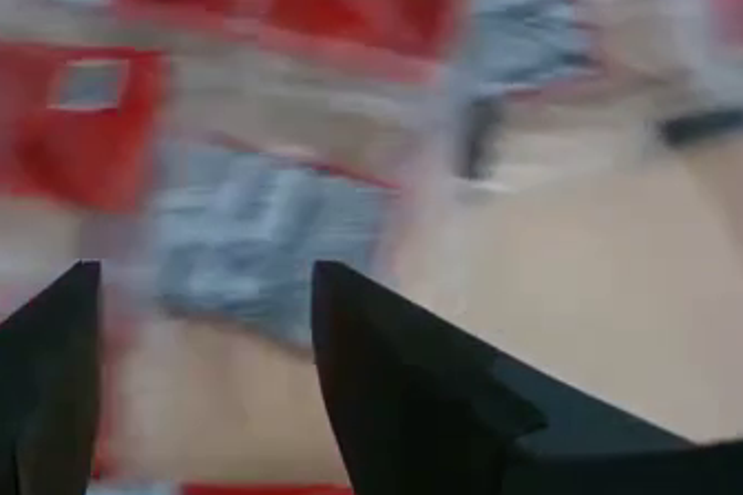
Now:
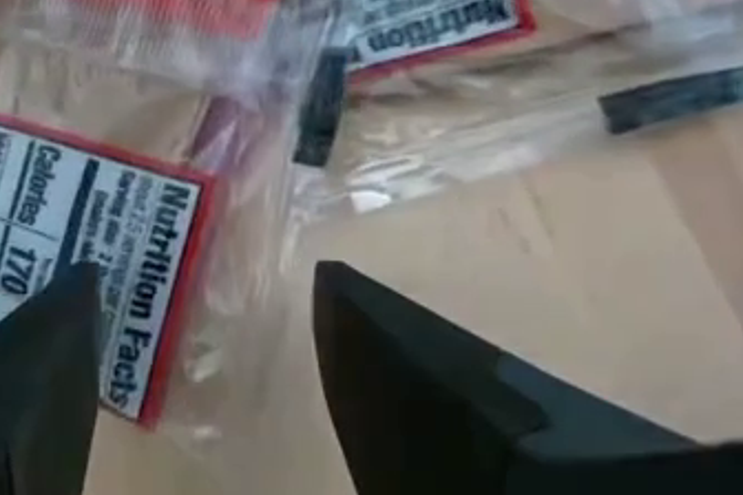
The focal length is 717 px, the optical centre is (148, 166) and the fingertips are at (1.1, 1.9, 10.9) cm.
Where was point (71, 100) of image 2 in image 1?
[289, 132]
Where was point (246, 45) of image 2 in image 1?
[416, 93]
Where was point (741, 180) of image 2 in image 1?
out of view
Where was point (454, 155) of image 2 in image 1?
[549, 162]
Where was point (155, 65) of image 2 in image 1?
[352, 106]
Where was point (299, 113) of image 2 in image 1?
[456, 140]
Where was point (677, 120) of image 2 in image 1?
[706, 141]
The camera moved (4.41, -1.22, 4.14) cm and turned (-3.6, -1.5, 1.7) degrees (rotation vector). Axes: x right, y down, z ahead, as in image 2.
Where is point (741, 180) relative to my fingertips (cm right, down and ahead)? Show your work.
Match in image 1: out of view, so can't triangulate
Depth ~ 10.5 cm
Right of the camera = (x - centre x) * depth / focal length = (741 - 148) * 10.5 / 717 = 8.7 cm
Down from the camera = (y - centre y) * depth / focal length = (180 - 166) * 10.5 / 717 = 0.2 cm
From the fingertips = (right, down, depth) - fingertips = (8.7, 0.2, 10.5) - (1.1, 1.9, 10.9) = (7.6, -1.7, -0.4) cm
If I closed now, would that point be between the fingertips? no
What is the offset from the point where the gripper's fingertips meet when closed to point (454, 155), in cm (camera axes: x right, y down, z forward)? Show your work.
Match in image 1: (549, 162)
Lens distortion: small
Corrected for the turn = (549, 162) rotated by (3.6, 1.5, -1.7) degrees = (574, 104)
Disparity in x = 574 - 454 = 120 px
Pixels from centre = 574 - 148 = 426 px
Depth = (focal length * move right - pixels from centre * move ahead) / disparity = (717 * 4.41 - 426 * 4.14) / 120 = (3161.97 - 1763.64) / 120 = 1398.33 / 120 = 11.7 cm
Right of the camera = (x - centre x) * depth / focal length = (454 - 148) * 11.7 / 717 = 5.0 cm
Down from the camera = (y - centre y) * depth / focal length = (155 - 166) * 11.7 / 717 = -0.2 cm
From the fingertips = (right, down, depth) - fingertips = (5.0, -0.2, 11.7) - (1.1, 1.9, 10.9) = (3.9, -2.1, 0.8) cm
If I closed now, would that point be between the fingertips? maybe
